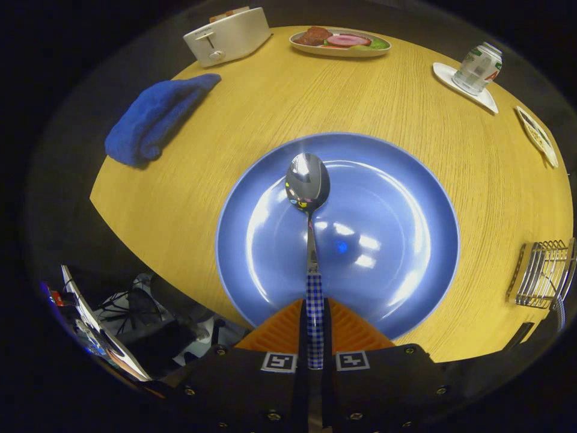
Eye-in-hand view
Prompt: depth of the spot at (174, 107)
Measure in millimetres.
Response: 201

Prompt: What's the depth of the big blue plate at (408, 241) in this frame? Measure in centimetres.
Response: 14.9

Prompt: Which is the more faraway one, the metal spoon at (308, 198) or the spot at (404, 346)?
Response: metal spoon at (308, 198)

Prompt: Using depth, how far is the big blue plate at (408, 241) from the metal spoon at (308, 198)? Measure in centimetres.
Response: 9.8

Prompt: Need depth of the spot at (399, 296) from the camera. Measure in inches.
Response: 5.4

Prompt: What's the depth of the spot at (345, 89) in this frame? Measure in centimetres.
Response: 20.1

